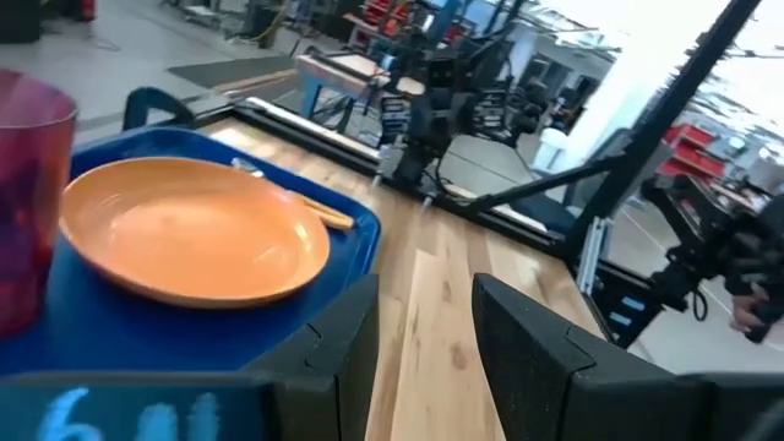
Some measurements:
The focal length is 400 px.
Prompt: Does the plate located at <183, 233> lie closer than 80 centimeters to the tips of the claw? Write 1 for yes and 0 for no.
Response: 1

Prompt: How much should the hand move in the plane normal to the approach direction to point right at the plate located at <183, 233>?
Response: left: 23.3 centimeters, then down: 9.4 centimeters

